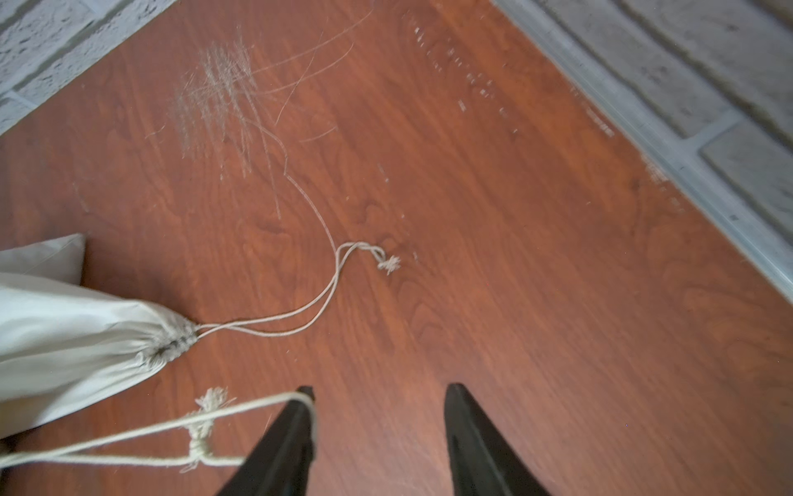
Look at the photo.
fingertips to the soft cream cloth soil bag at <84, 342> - 29.4cm.
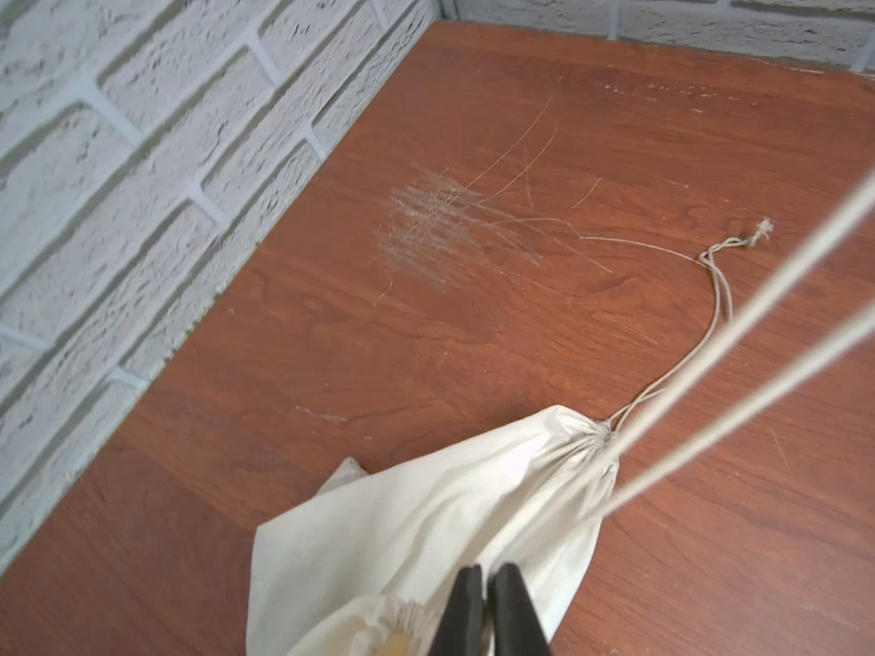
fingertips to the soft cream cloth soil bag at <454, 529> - 15.3cm.
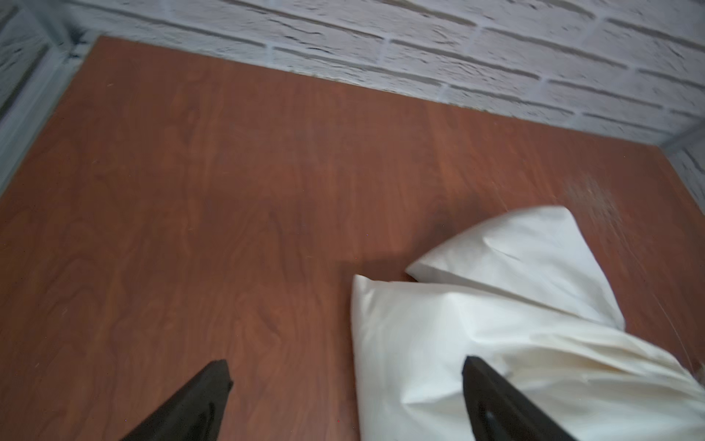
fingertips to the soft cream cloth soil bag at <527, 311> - 21.3cm.
